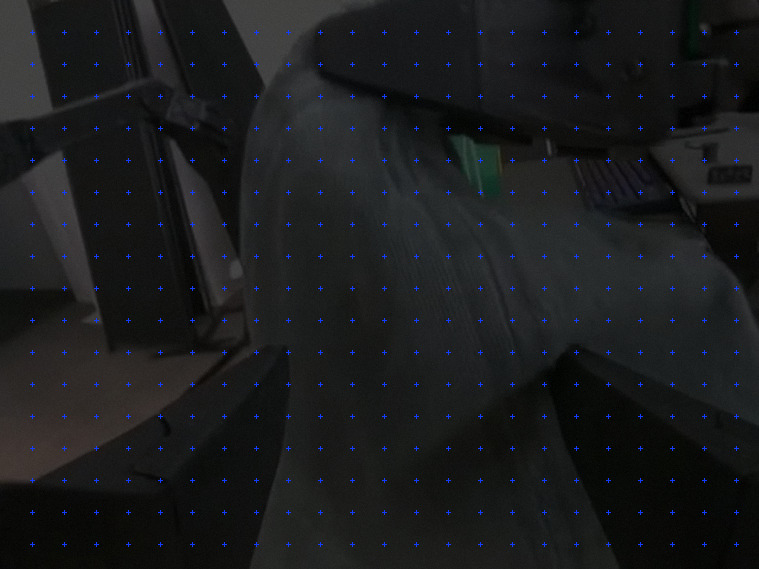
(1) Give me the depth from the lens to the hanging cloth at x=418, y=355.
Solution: 10.7 centimeters
